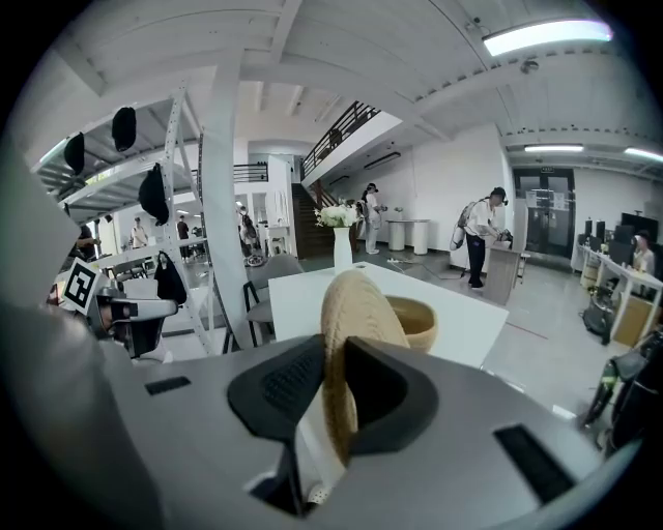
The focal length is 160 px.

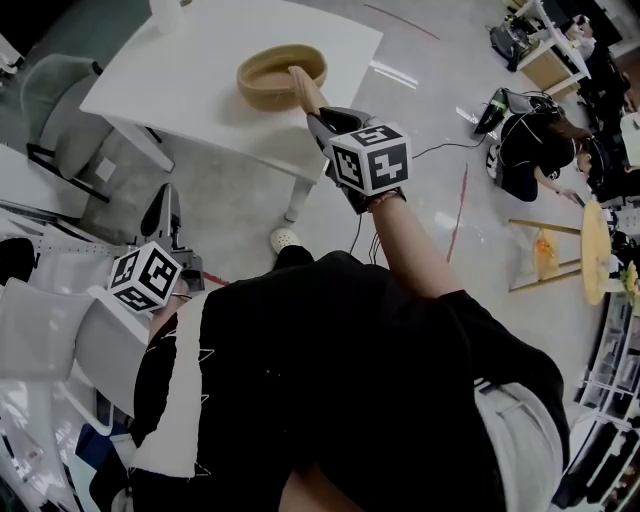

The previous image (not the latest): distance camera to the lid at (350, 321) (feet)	0.4
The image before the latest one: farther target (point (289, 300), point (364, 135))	point (364, 135)
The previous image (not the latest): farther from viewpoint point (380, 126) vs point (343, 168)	point (343, 168)
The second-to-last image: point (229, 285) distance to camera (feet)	3.6
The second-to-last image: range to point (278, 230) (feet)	10.1
